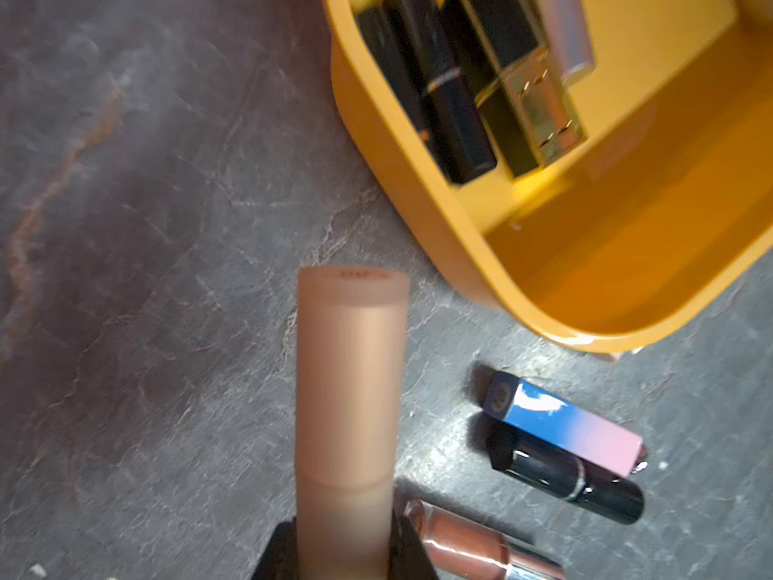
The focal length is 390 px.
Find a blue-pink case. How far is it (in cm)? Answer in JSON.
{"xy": [572, 423], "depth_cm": 17.2}
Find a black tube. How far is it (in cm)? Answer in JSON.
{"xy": [572, 484], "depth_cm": 17.4}
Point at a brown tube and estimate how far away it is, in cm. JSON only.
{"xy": [483, 553], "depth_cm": 16.9}
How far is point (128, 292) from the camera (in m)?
0.158
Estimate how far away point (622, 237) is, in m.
0.175
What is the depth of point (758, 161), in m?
0.157
